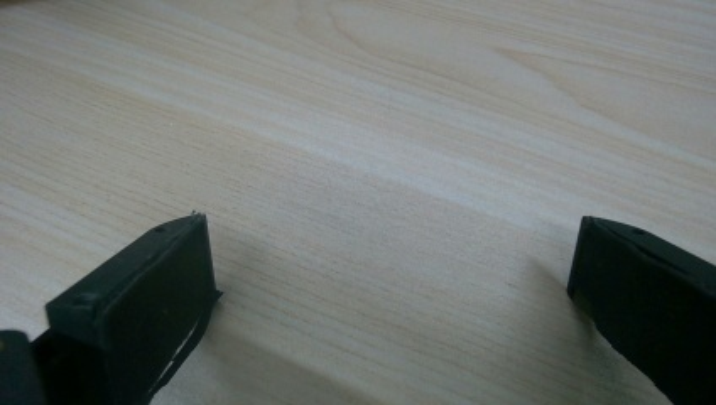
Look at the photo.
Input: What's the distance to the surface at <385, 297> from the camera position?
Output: Around 9.6cm.
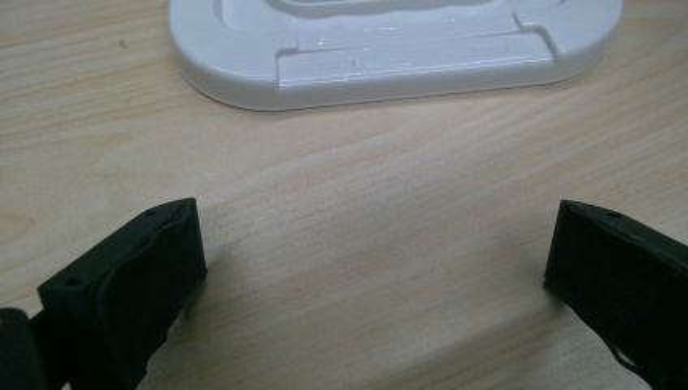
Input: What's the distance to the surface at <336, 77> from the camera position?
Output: Around 11.4cm.
